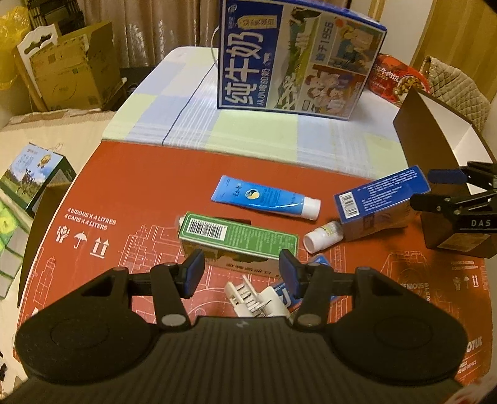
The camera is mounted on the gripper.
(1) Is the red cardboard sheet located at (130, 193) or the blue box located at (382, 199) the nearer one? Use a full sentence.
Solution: Comparing how far the red cardboard sheet located at (130, 193) and the blue box located at (382, 199) are from the camera, the nearer is the blue box.
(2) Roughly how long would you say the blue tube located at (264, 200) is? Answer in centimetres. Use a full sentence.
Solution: A ruler laid along the blue tube located at (264, 200) would read about 14cm.
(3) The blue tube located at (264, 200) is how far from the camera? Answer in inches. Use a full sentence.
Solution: Along the camera's viewing axis, the blue tube located at (264, 200) is 12in out.
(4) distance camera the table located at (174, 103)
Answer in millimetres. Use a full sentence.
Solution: Along the camera's viewing axis, the table located at (174, 103) is 421mm out.
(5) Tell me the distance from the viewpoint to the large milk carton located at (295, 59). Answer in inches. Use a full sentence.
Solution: In camera coordinates, the large milk carton located at (295, 59) has a depth of 13in.
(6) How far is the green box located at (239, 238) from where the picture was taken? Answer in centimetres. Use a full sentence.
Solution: The green box located at (239, 238) lies at roughly 22cm from the camera.
